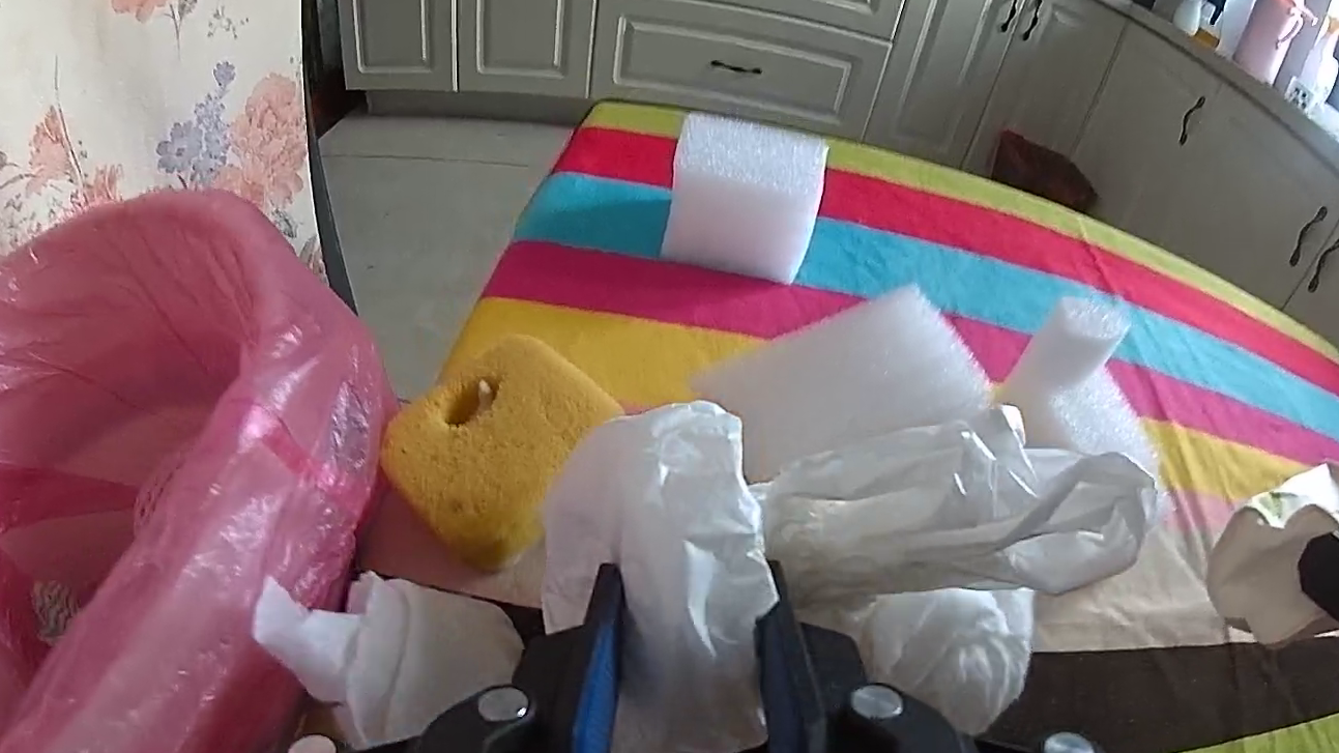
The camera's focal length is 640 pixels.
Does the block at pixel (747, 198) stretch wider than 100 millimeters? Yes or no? no
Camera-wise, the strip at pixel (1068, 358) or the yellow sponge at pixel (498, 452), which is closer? yellow sponge
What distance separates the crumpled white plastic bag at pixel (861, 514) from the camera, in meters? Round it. 0.12
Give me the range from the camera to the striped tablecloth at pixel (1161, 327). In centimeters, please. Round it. 34
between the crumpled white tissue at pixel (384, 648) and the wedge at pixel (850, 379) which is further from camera wedge
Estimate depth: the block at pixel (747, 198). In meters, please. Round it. 0.26
